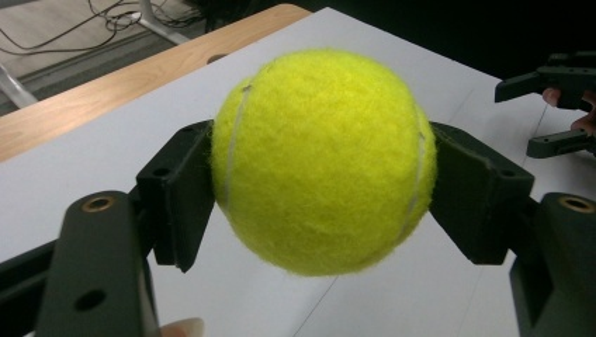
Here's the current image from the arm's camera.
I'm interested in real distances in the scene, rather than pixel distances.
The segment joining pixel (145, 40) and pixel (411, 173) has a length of 82.6 in.
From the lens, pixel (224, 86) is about 15.3 in away.
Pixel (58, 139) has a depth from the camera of 12.1 in.
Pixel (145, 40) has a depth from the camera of 70.4 in.
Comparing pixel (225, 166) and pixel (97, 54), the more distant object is pixel (97, 54).
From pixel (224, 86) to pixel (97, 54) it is 66.5 in.
